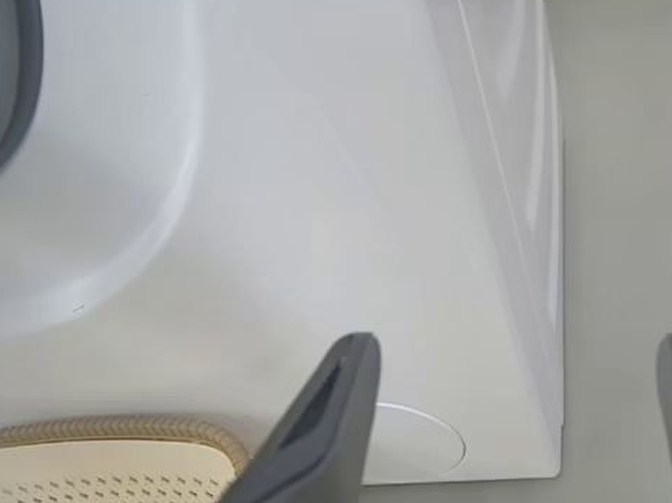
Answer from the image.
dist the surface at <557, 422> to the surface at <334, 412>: 0.397 m.
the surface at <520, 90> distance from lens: 0.404 m.
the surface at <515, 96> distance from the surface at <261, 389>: 0.223 m.
